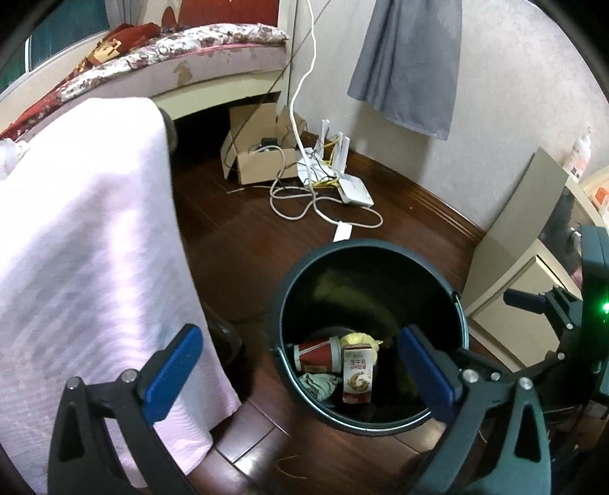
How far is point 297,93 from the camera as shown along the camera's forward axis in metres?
0.404

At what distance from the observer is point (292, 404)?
1.252 ft

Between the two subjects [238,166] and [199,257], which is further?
[238,166]

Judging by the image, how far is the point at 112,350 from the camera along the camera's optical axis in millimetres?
105

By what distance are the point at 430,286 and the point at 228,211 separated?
1.927 feet

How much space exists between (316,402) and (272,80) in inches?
38.97

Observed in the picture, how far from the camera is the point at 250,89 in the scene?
2.218ft

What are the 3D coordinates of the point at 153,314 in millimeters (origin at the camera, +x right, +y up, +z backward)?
(-83, -32, -113)

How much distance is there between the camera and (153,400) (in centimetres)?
6.0

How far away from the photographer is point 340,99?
2.356 ft

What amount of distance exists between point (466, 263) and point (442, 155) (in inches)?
14.40

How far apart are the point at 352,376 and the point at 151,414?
372 mm

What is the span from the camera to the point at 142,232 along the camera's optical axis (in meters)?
0.092

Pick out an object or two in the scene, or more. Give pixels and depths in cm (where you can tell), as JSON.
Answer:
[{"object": "cream cabinet", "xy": [517, 333]}, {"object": "red paper cup", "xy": [317, 353], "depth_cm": 38.7}, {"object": "grey-green crumpled rag", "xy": [317, 385], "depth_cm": 32.8}, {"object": "crumpled yellow wad", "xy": [360, 339], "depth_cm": 41.4}, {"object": "cardboard box", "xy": [262, 160], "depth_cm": 70.3}, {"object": "small milk carton", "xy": [357, 374], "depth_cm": 36.3}]

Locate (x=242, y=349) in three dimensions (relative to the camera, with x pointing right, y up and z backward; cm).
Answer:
(-9.8, -16.0, -38.4)

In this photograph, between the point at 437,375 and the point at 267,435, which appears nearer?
the point at 437,375

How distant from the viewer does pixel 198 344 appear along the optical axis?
104mm

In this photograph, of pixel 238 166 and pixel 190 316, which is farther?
pixel 238 166
